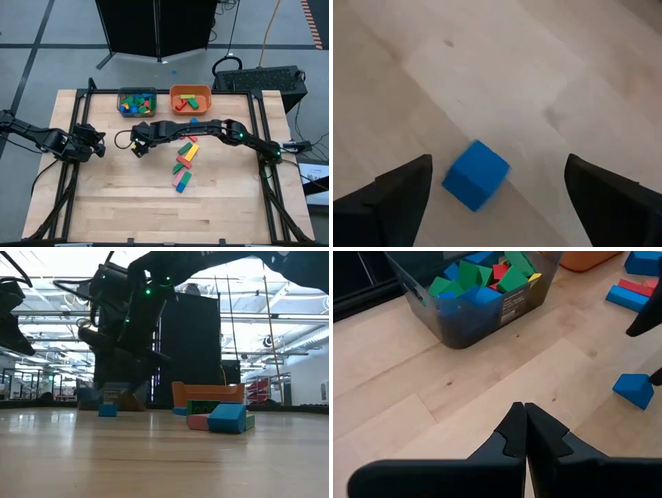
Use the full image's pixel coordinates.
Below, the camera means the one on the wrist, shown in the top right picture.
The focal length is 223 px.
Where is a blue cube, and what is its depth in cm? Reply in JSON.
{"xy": [475, 174], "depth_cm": 14.3}
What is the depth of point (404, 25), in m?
0.170
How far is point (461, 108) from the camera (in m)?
0.159
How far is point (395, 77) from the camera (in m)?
0.167
